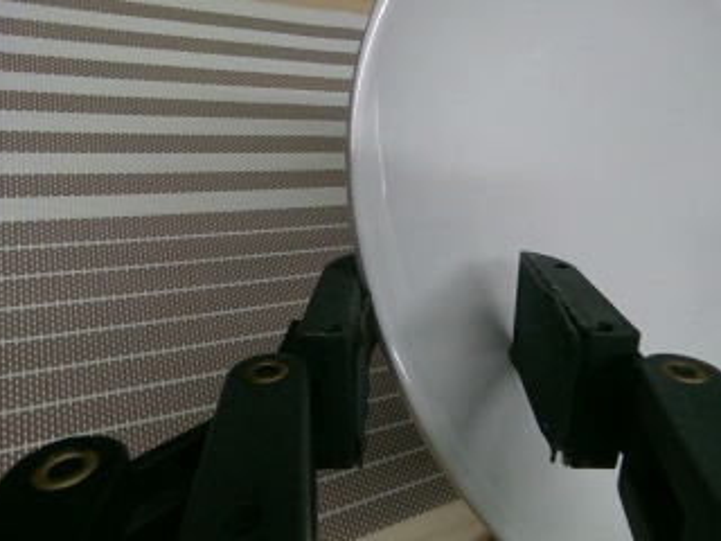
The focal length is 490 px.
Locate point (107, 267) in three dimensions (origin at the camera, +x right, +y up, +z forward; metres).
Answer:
(-0.103, 0.001, 0.210)

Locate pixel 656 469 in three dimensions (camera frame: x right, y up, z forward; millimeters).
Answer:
(40, -27, 62)

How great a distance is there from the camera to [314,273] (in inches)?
9.37

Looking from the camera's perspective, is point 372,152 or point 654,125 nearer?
point 372,152

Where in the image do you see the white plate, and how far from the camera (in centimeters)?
(629,190), 13.8 centimeters

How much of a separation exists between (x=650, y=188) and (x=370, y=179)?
9.8 cm

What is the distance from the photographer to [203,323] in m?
0.212

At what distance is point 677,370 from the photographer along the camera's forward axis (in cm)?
6.7

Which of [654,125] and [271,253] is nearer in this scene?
[654,125]

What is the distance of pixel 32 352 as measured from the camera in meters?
0.189

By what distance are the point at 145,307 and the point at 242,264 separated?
44 mm

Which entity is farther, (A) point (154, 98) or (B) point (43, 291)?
(A) point (154, 98)

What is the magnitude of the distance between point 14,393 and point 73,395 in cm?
1.8

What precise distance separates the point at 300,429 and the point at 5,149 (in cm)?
22.4

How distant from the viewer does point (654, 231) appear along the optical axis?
5.44 inches

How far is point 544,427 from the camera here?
0.084 metres

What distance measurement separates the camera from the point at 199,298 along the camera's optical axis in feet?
0.708

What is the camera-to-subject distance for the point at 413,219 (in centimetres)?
9.9
